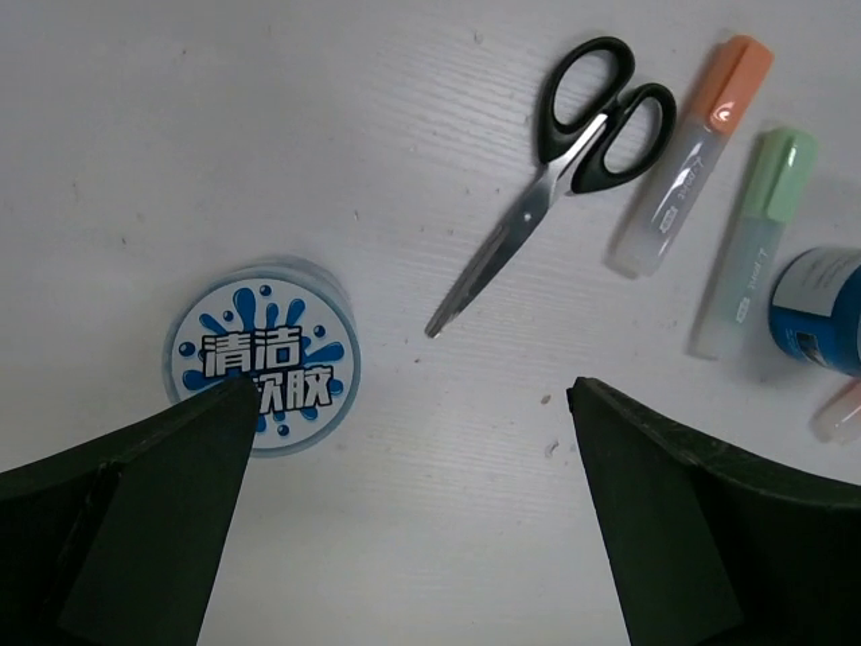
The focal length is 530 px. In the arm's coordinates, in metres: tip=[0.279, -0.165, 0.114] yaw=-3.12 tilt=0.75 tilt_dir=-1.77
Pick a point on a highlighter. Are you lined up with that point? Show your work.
Highlighter: pixel (728, 88)
Going straight down, the gripper lands at: (380, 332)
Gap right in the image ≈ 0.160 m
Gap up in the image ≈ 0.111 m
Image right, in the arm's axes = (cos(yaw), sin(yaw)) = (cos(-3.12), sin(-3.12)) = (-1.000, -0.022)
Image up, in the arm's axes = (-sin(yaw), cos(yaw)) = (0.022, -1.000)
Move = gap right × image right + gap up × image up = 0.160 × (-1.000, -0.022) + 0.111 × (0.022, -1.000) = (-0.158, -0.115) m
Goal = tip + move = (0.279, -0.165) + (-0.158, -0.115) = (0.121, -0.280) m
Distance to move = √((-0.158)² + (-0.115)²) = 0.195 m
Lined up (within 0.02 m)? 0.195 ≥ 0.02, so no
